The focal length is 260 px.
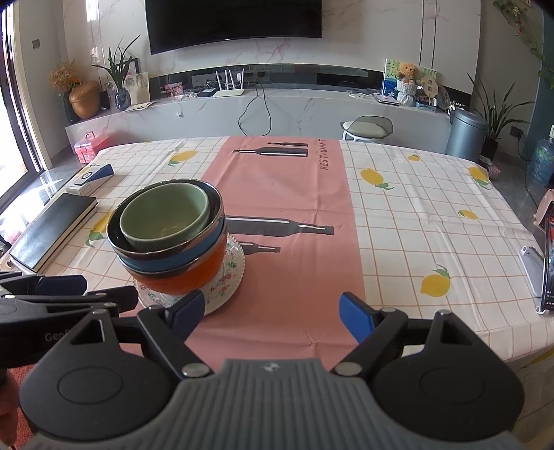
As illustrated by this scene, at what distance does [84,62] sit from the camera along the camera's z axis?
1442 mm

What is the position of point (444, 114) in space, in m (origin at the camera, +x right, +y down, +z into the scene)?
(1.128, -0.786, 1.305)

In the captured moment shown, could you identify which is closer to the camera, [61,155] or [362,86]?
[362,86]

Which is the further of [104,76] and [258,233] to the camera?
[104,76]

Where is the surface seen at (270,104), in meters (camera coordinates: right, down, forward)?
(-0.017, -0.789, 1.452)

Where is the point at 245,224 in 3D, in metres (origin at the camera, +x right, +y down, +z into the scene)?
(-0.042, -0.014, 0.394)

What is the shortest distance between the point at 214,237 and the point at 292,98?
1436 mm

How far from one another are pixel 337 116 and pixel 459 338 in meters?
1.595

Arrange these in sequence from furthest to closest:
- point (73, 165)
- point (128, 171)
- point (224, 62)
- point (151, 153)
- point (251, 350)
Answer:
point (73, 165)
point (224, 62)
point (151, 153)
point (128, 171)
point (251, 350)

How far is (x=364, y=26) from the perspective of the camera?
117.8cm

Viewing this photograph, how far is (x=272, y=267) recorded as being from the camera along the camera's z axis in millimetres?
330

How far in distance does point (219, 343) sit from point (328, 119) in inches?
59.44

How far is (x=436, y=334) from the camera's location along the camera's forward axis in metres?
0.068

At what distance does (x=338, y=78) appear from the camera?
150.2 centimetres

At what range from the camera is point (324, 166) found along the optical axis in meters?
0.522

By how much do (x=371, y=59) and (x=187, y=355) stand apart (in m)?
1.857

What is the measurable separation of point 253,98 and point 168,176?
116.1 centimetres

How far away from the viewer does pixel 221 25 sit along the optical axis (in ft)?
4.062

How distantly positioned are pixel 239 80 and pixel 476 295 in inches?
69.47

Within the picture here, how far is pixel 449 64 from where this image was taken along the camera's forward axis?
1191mm

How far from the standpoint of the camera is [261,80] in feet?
5.124

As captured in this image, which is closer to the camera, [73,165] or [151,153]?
[151,153]

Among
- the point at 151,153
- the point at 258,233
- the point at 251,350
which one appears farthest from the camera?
the point at 151,153
